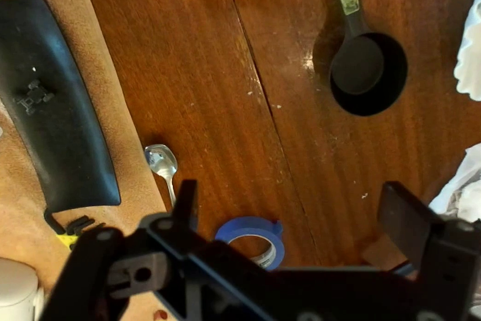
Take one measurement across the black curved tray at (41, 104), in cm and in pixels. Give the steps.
Physical size ≈ 9.9 cm
Edge pixels: (10, 117), (83, 81)
Apparent size = √((83 - 10)² + (117 - 81)²) = 81 px
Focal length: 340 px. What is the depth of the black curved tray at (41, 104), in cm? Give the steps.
Depth = focal length × physical size / apparent size = 340 × 9.9 / 81 = 41.6 cm
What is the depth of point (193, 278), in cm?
9.3
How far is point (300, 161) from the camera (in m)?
0.463
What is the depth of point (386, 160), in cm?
46.2
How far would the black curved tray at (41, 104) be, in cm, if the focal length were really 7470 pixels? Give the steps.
Depth = focal length × physical size / apparent size = 7470 × 9.9 / 81 = 913.0 cm
